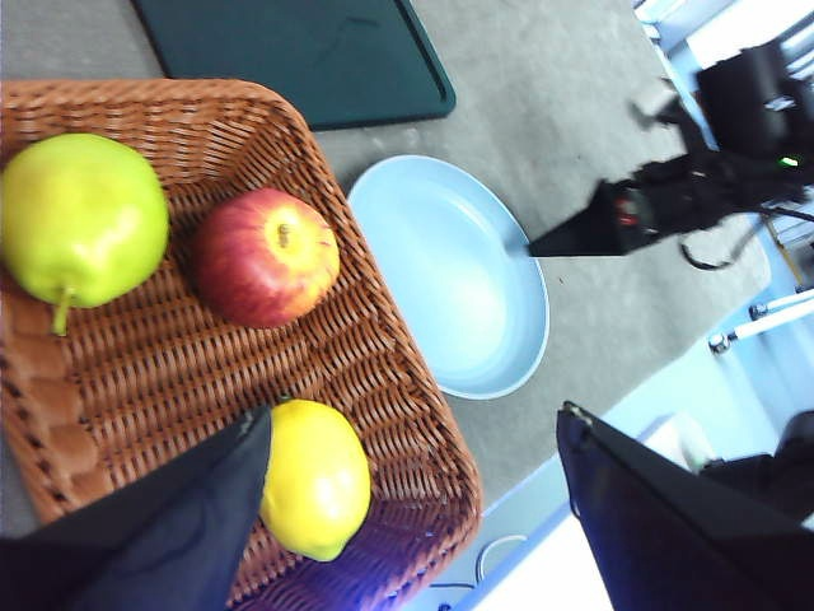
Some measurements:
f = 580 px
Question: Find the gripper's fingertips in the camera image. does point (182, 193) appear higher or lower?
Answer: Point (182, 193) is higher in the camera image.

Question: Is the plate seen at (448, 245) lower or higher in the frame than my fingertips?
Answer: The plate seen at (448, 245) is higher in the frame.

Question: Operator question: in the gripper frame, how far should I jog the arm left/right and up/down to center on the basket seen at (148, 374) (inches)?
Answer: Aligning the claw with the basket seen at (148, 374) in the gripper's frame takes 5.4 inches left and 2.6 inches down.

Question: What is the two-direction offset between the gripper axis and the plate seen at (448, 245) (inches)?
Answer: The alignment correction needed for the plate seen at (448, 245) in the gripper's frame is 1.0 inches right and 1.9 inches down.

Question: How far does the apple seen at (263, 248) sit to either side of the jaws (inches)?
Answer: In the left-right direction, the apple seen at (263, 248) is displaced from the claw by 3.0 inches left.

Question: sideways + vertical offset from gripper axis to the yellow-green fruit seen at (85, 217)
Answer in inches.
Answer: To line the gripper up with the yellow-green fruit seen at (85, 217) in its own frame, it should move 5.5 inches left and 0.8 inches up.

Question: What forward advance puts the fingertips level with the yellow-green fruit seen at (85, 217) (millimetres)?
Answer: The forward distance from the fingertips along the gripper's pointing direction to the yellow-green fruit seen at (85, 217) is 127 millimetres.

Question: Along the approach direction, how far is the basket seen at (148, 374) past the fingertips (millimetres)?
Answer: The axial distance from the jaws to the basket seen at (148, 374) is 151 millimetres.

